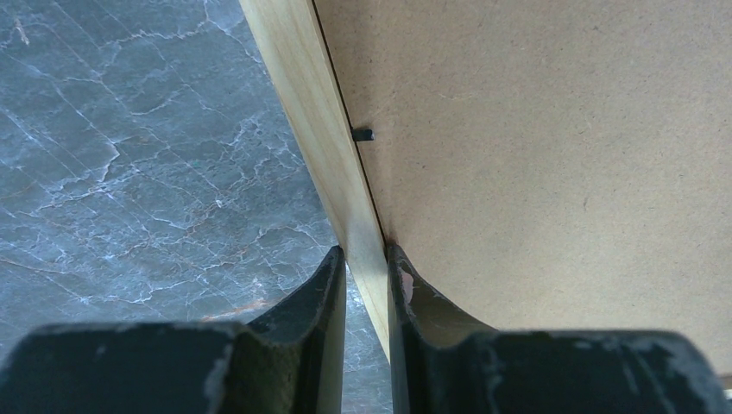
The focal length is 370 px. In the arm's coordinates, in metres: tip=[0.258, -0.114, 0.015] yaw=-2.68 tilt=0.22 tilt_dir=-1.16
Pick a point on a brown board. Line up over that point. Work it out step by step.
Brown board: pixel (545, 107)
Spot straight below the gripper: (367, 244)
Offset right in the image ≈ 0.056 m
Offset up in the image ≈ 0.060 m
Image right, in the arm's axes = (cos(yaw), sin(yaw)) = (cos(-2.68), sin(-2.68)) = (-0.895, -0.445)
Image up, in the arm's axes = (-sin(yaw), cos(yaw)) = (0.445, -0.895)
Move = offset right × image right + offset up × image up = 0.056 × (-0.895, -0.445) + 0.060 × (0.445, -0.895) = (-0.023, -0.079) m
Goal = tip + move = (0.258, -0.114) + (-0.023, -0.079) = (0.235, -0.193) m
Distance to move = √((-0.023)² + (-0.079)²) = 0.082 m
Already lined up (within 0.02 m)? 0.082 ≥ 0.02, so no
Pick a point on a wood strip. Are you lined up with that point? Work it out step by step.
Wood strip: pixel (283, 19)
Spot straight below the gripper: (367, 244)
Offset right in the image ≈ -0.020 m
Offset up in the image ≈ 0.087 m
Image right, in the arm's axes = (cos(yaw), sin(yaw)) = (cos(-2.68), sin(-2.68)) = (-0.895, -0.445)
Image up, in the arm's axes = (-sin(yaw), cos(yaw)) = (0.445, -0.895)
Move = offset right × image right + offset up × image up = -0.020 × (-0.895, -0.445) + 0.087 × (0.445, -0.895) = (0.057, -0.069) m
Goal = tip + move = (0.258, -0.114) + (0.057, -0.069) = (0.315, -0.183) m
Distance to move = √(0.057² + (-0.069)²) = 0.089 m
Lined up (within 0.02 m)? 0.089 ≥ 0.02, so no
